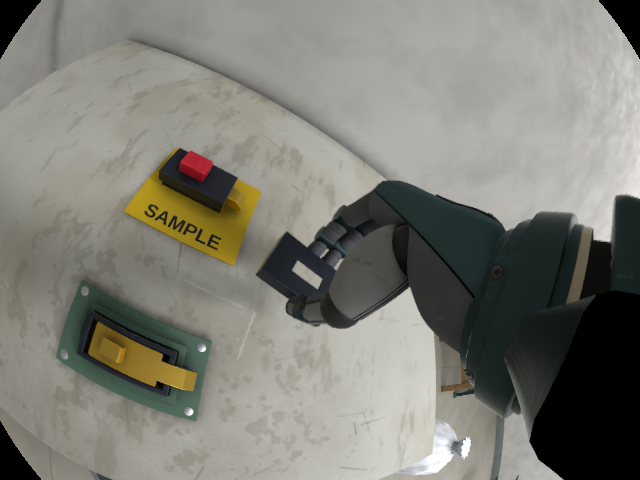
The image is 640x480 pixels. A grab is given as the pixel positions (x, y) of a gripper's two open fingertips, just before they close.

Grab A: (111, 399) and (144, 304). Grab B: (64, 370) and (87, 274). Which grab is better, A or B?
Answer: A

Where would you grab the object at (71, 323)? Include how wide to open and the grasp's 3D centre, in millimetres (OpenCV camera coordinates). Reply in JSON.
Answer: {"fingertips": [[120, 403], [145, 304]], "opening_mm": 90, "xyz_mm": [-149, 90, 112]}

